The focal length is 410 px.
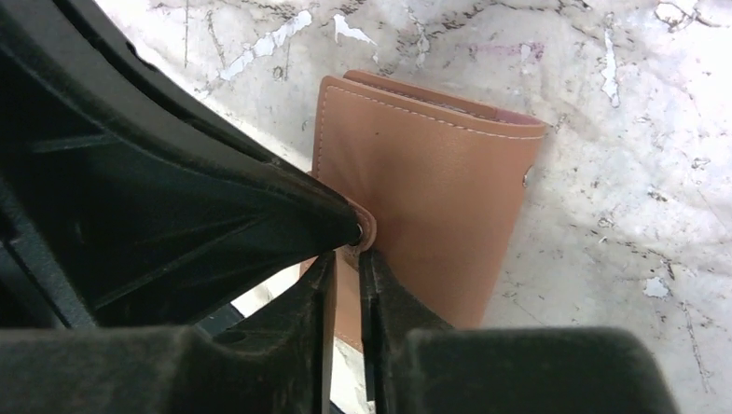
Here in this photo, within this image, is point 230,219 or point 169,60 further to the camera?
point 169,60

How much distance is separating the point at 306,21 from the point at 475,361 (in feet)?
0.507

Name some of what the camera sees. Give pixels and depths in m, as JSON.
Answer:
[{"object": "card holder", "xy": [437, 187], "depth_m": 0.122}]

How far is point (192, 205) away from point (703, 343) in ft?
0.474

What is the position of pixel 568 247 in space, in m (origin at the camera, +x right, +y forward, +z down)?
(0.063, 0.125, 0.013)

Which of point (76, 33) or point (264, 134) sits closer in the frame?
point (76, 33)

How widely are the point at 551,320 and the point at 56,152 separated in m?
0.144

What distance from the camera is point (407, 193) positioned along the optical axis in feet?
0.424

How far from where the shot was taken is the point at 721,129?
0.318 feet

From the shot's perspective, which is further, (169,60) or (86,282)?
(169,60)

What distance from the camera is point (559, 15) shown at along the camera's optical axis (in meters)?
0.109

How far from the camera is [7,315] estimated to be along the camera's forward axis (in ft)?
0.304

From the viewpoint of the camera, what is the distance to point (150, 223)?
10.0 cm

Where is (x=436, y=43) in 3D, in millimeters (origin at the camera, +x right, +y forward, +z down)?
(23, 131, -53)

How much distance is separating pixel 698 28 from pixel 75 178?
145mm

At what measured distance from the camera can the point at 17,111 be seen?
69mm

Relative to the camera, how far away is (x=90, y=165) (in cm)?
8.4

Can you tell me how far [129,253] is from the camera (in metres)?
0.101
